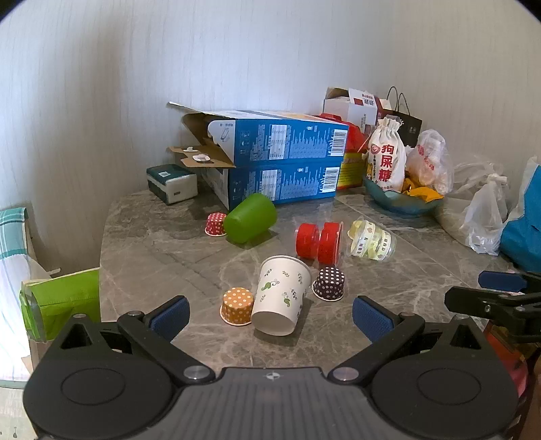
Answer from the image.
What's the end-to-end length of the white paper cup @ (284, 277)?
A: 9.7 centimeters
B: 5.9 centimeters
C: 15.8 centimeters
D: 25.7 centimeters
A
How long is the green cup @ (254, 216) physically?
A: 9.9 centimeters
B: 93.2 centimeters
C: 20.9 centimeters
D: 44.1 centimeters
A
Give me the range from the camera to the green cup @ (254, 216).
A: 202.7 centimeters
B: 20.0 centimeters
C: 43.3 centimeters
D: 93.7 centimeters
C
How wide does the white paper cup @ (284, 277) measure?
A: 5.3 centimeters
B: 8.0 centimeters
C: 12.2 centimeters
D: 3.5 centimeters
A
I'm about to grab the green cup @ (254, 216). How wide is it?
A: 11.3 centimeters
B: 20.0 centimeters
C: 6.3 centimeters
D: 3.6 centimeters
C
